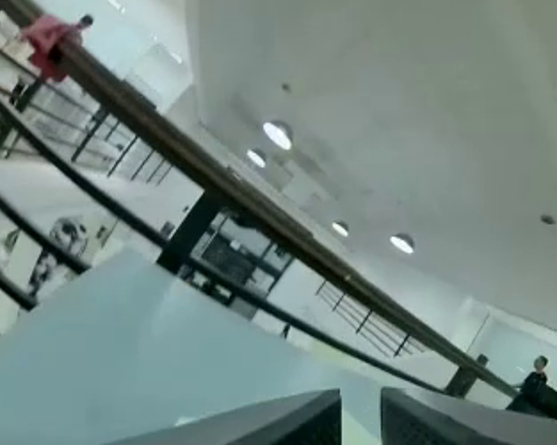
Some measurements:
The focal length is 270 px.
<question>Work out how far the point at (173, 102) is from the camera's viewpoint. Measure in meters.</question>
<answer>I'd say 4.835 m.</answer>
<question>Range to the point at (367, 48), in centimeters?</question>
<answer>Approximately 293.7 cm.</answer>
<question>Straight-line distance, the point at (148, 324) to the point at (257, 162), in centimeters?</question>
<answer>Looks like 673.5 cm.</answer>
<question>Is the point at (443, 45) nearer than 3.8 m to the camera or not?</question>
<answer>yes</answer>
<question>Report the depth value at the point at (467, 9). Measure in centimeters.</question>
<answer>Estimated at 173.5 cm.</answer>
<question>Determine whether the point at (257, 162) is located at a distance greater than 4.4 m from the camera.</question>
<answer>yes</answer>
